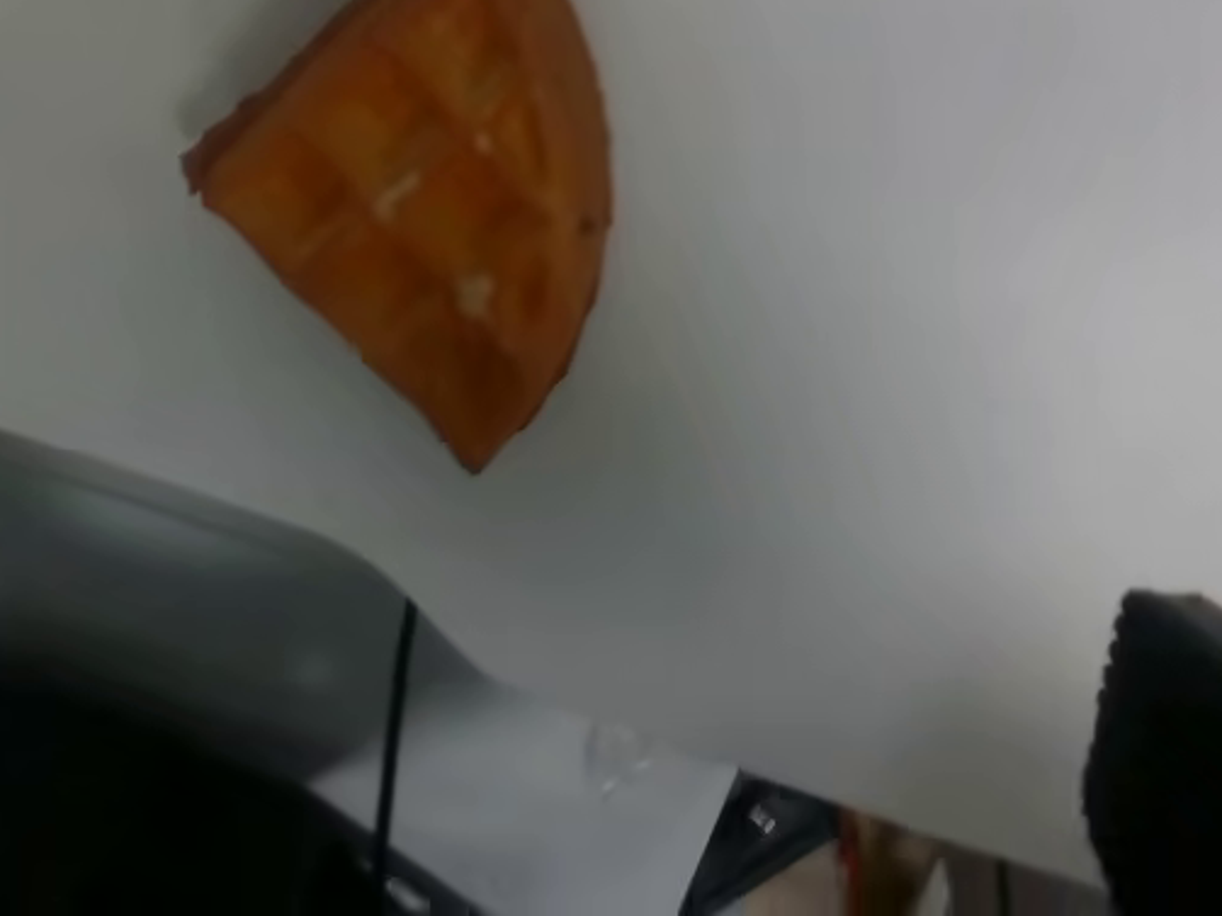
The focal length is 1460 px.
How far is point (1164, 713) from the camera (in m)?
0.110
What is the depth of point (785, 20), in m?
0.278
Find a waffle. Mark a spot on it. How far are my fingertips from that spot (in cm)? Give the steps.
Where the fingertips would meet: pixel (558, 718), depth ≈ 12.0 cm
Waffle: pixel (419, 173), depth ≈ 25.9 cm
Forward = object depth - fingertip depth = 25.9 - 12.0 = 13.9 cm
Right of the fingertips ≈ -1.9 cm
Down from the fingertips ≈ -6.1 cm
Distance = sqrt(forward^2 + right^2 + down^2) = sqrt(13.9^2 + (-1.9)^2 + (-6.1)^2) = 15.3 cm
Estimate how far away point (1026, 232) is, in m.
0.285
